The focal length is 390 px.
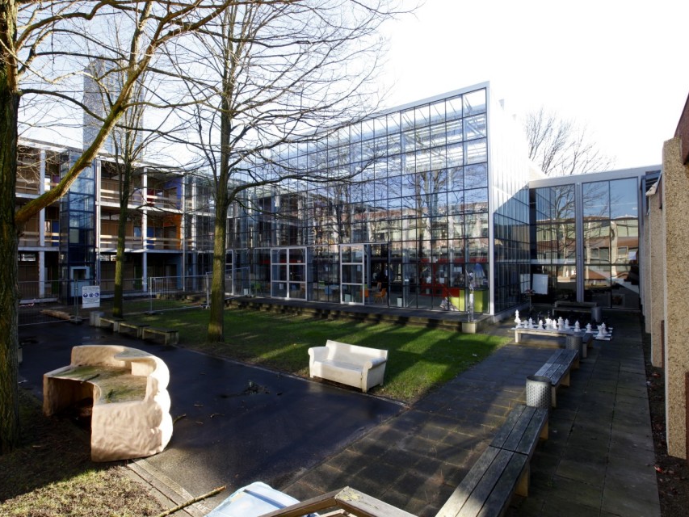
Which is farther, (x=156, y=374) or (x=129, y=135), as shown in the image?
(x=129, y=135)

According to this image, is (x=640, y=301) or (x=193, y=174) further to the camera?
(x=640, y=301)

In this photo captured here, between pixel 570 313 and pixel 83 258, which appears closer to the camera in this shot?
pixel 570 313

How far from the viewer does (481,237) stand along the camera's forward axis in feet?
53.8

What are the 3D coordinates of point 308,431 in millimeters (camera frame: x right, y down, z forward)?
(-530, 2546, 5725)

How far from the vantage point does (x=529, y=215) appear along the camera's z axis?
22.3 meters

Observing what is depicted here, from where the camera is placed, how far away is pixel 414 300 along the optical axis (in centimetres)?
1791

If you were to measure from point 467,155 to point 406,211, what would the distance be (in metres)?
3.48

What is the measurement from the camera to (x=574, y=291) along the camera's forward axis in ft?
69.1

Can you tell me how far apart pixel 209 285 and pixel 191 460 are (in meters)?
20.6

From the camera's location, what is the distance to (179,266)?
3233 centimetres

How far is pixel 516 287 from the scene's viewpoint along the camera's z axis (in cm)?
1957

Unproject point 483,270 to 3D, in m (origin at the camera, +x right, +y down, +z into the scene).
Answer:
(5.68, 0.48, 16.33)

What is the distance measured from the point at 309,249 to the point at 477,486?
17.9 metres

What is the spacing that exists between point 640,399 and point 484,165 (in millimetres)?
11083

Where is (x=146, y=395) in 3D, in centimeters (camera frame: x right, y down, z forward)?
(-256, 177, 495)

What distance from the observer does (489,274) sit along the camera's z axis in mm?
16171

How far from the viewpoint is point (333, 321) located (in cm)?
1597

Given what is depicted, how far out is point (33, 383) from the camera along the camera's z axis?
786 cm

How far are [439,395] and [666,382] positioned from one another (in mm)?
3366

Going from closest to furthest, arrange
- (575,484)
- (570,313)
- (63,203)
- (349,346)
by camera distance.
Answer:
(575,484) < (349,346) < (570,313) < (63,203)

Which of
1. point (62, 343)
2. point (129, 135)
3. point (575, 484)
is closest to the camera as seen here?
point (575, 484)

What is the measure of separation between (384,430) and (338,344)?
114 inches
